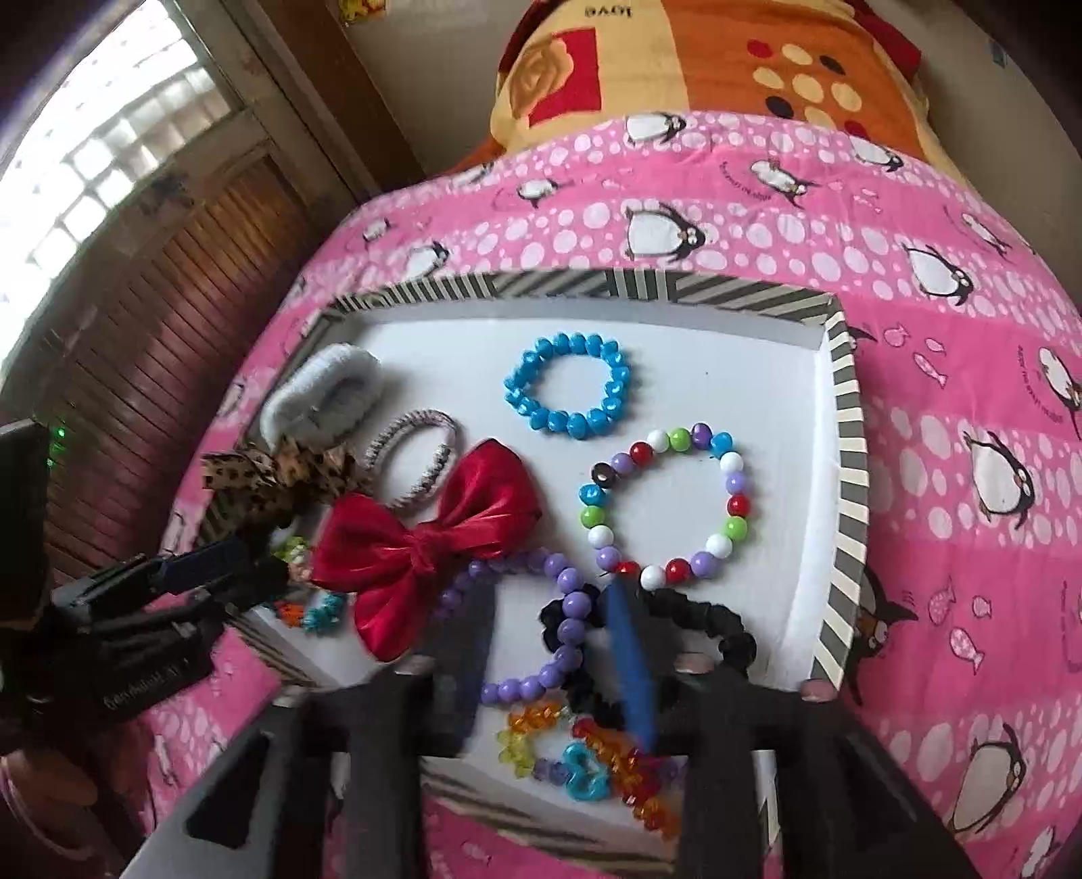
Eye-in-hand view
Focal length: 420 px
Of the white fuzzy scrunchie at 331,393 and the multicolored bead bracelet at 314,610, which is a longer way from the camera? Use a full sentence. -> Comparing how far the white fuzzy scrunchie at 331,393 and the multicolored bead bracelet at 314,610 are from the camera, the farther is the white fuzzy scrunchie.
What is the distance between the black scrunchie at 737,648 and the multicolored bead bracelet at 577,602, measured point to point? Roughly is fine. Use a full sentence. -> The real-world distance between the black scrunchie at 737,648 and the multicolored bead bracelet at 577,602 is approximately 6 centimeters.
